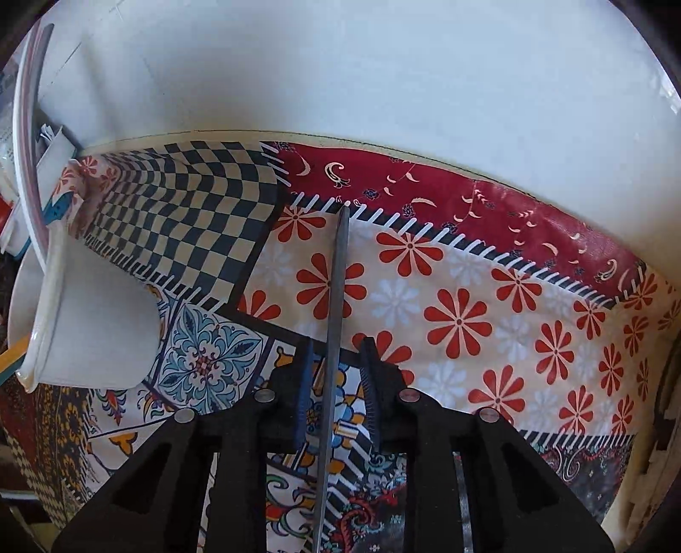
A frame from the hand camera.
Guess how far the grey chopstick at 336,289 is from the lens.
About 13.8 centimeters.
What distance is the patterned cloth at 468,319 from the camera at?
About 12.8 centimeters.
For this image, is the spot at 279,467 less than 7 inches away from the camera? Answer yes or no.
Yes.
